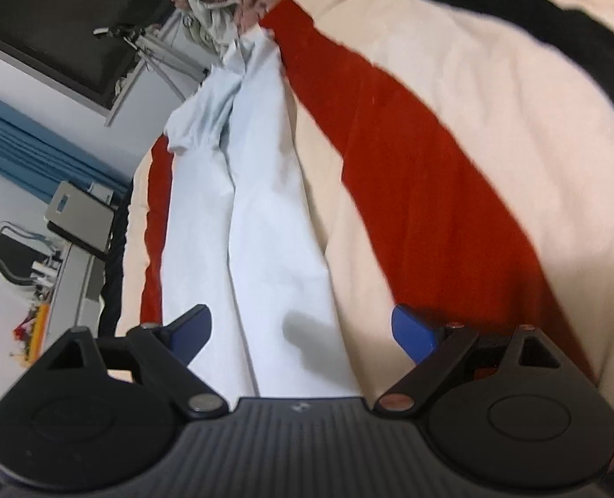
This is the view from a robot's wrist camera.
more distant: pixel column 547, row 316 or pixel column 532, row 178 ... Pixel column 532, row 178.
pixel column 447, row 244 depth estimate ... 0.177 meters.
range to the white dresser seen at column 63, row 292 ... 1.181 meters.
sensor-to-pixel column 259, row 220 distance ... 0.267 meters.
